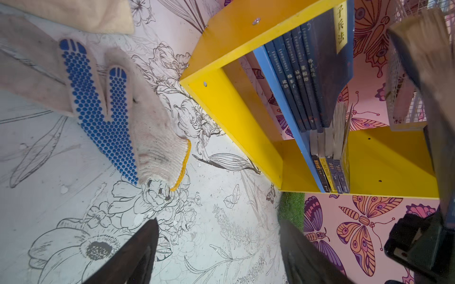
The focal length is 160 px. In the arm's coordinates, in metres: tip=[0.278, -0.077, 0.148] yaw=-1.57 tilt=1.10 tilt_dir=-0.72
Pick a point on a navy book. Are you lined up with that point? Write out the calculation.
Navy book: pixel (327, 32)
Going straight down, the gripper lands at: (116, 210)
Error right in the image ≈ 0.153 m
Error up in the image ≈ 0.217 m
Image right, in the arm's axes = (cos(yaw), sin(yaw)) = (cos(-1.57), sin(-1.57)) = (0.001, -1.000)
Image up, in the arm's axes = (-sin(yaw), cos(yaw)) = (1.000, 0.001)
Move = error right * image right + error up * image up = 0.153 * (0.001, -1.000) + 0.217 * (1.000, 0.001) = (0.217, -0.153) m
Goal = tip + move = (0.278, -0.077) + (0.217, -0.153) = (0.495, -0.230) m
Length of the move = sqrt(0.217^2 + (-0.153)^2) = 0.266 m
Lined up (within 0.02 m)? 0.266 >= 0.02, so no
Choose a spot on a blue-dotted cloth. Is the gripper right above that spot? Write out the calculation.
Blue-dotted cloth: pixel (106, 131)
Going straight down, the gripper lands at: (116, 210)
Error right in the image ≈ -0.025 m
Error up in the image ≈ 0.076 m
Image right, in the arm's axes = (cos(yaw), sin(yaw)) = (cos(-1.57), sin(-1.57)) = (0.001, -1.000)
Image up, in the arm's axes = (-sin(yaw), cos(yaw)) = (1.000, 0.001)
Move = error right * image right + error up * image up = -0.025 * (0.001, -1.000) + 0.076 * (1.000, 0.001) = (0.076, 0.025) m
Goal = tip + move = (0.278, -0.077) + (0.076, 0.025) = (0.354, -0.052) m
Length of the move = sqrt(0.076^2 + 0.025^2) = 0.080 m
Lined up (within 0.02 m)? 0.080 >= 0.02, so no
